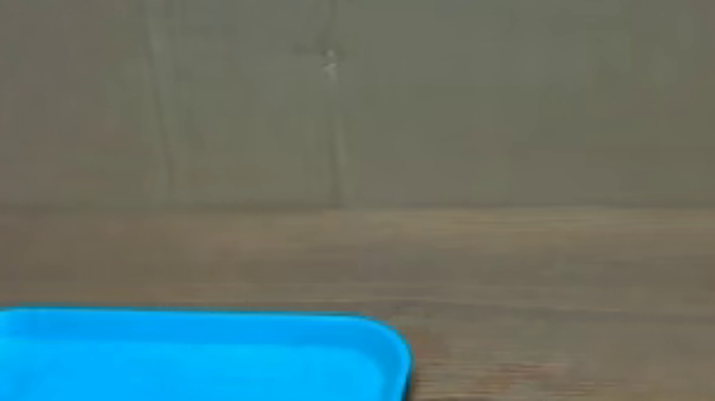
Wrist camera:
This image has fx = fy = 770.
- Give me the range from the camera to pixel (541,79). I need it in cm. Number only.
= 58.1
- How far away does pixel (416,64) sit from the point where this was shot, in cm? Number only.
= 60.0
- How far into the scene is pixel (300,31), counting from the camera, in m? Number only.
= 0.612
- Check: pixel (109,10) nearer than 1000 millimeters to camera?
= Yes.
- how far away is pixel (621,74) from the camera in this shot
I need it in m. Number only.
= 0.565
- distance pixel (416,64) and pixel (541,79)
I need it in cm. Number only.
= 9.7
